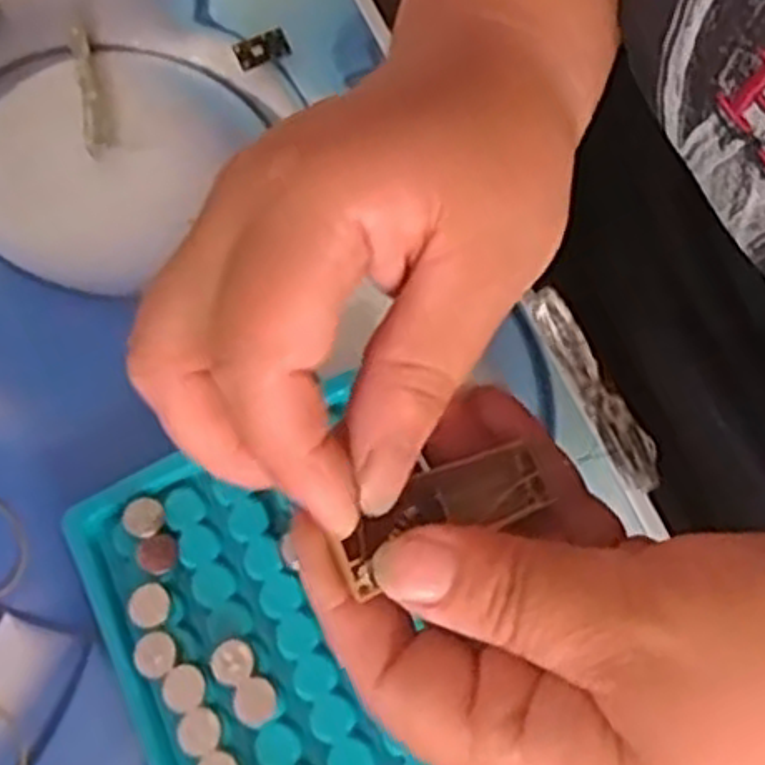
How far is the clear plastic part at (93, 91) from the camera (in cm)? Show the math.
Opposite edges: (81, 24), (100, 156)
Actual size ≈ 4.7 cm
Apparent size = √((100 - 81)² + (156 - 24)²) = 133 px
Focal length ≈ 1030 px
Distance from the camera = focal length × actual size / apparent size = 1030 × 4.7 / 133 = 36.4 cm
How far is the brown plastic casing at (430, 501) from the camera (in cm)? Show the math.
Opposite edges: (338, 561), (536, 460)
Actual size ≈ 4.9 cm
Apparent size = √((536 - 338)² + (561 - 460)²) = 222 px
Distance from the camera = focal length × actual size / apparent size = 1030 × 4.9 / 222 = 22.7 cm
